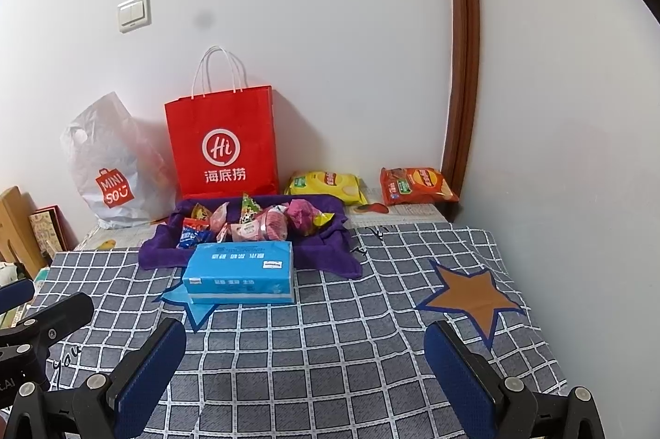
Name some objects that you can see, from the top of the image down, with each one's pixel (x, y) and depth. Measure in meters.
red paper bag: [223, 143]; 0.565 m
white plastic bag: [120, 173]; 0.526 m
orange chip bag: [425, 185]; 0.659 m
yellow chip bag: [346, 187]; 0.657 m
pink snack package: [300, 213]; 0.509 m
pink snack package: [217, 220]; 0.523 m
pink snack package: [271, 224]; 0.468 m
blue snack packet: [194, 232]; 0.500 m
pink snack package: [223, 235]; 0.467 m
purple towel: [328, 249]; 0.455 m
blue tissue box: [261, 272]; 0.381 m

